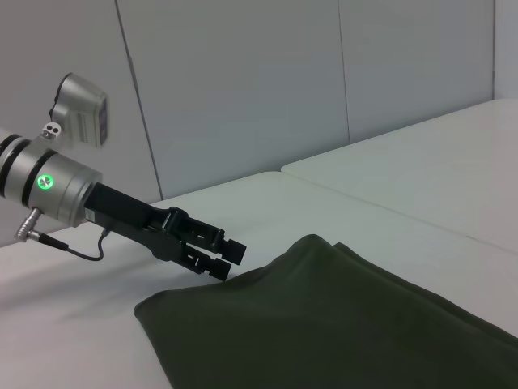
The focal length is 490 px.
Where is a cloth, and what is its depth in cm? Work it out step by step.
Pixel: (317, 319)
Opposite edges: (135, 312), (467, 312)
Size in pixels = 467 - 135 = 332 px
Real size ≈ 28.8 cm
Distance from the camera = focal length · real size / size in pixels = 490 · 28.8 / 332 = 42.5 cm
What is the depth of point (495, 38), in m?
1.057
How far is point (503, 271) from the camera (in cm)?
44.4
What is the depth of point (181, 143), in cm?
79.8
